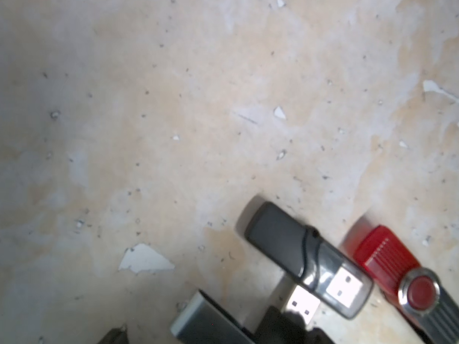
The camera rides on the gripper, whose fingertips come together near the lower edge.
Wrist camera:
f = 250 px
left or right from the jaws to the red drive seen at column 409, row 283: right
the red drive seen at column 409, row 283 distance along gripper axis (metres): 0.009
